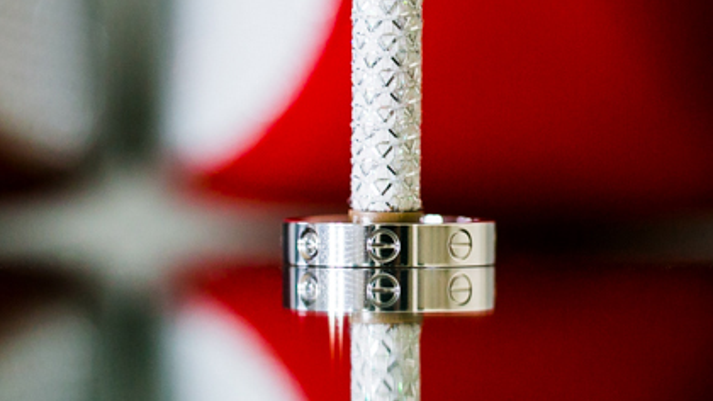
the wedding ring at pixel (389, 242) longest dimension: 0.021 m
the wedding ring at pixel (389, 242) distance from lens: 0.254 m
